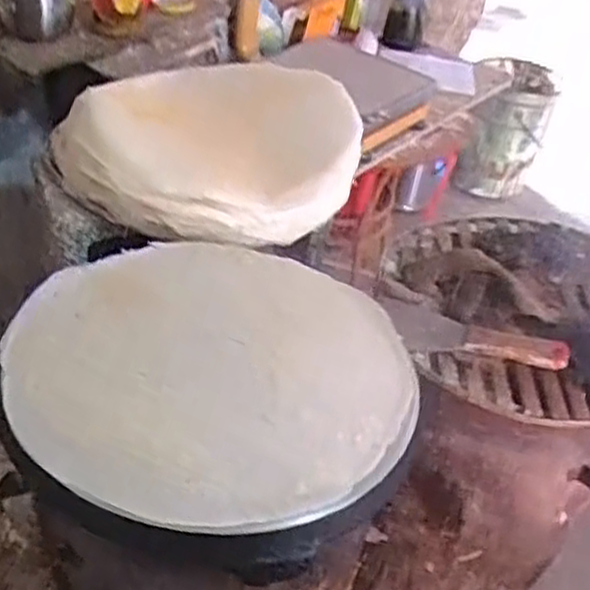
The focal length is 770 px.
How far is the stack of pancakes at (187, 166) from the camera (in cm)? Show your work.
Edges: (51, 150), (361, 150)
Physical size ≈ 40.5 cm
Size in the image = 361 - 51 = 310 px
Depth = focal length · physical size / size in the image = 770 · 40.5 / 310 = 100.6 cm
